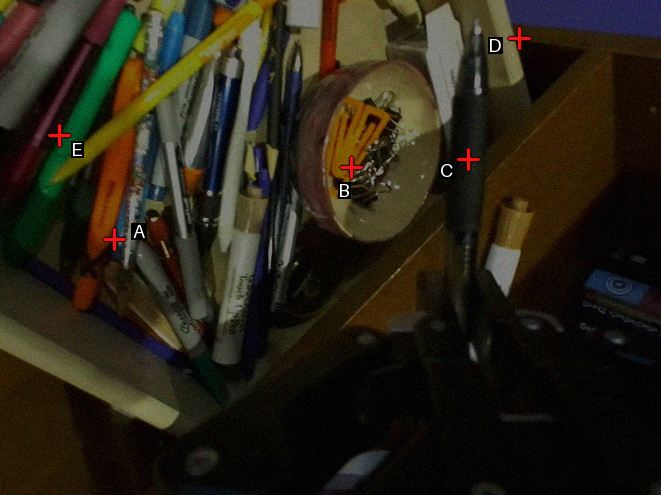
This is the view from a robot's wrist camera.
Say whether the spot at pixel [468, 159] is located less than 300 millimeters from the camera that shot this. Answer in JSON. {"answer": true}
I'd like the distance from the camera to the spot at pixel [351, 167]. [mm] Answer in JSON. {"answer_mm": 309}
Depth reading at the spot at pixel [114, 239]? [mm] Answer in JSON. {"answer_mm": 282}
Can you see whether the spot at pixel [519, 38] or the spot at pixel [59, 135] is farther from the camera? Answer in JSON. {"answer": "spot at pixel [519, 38]"}
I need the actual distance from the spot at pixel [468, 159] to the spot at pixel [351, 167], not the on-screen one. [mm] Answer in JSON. {"answer_mm": 165}
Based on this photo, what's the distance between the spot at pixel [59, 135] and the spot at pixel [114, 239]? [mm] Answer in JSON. {"answer_mm": 60}
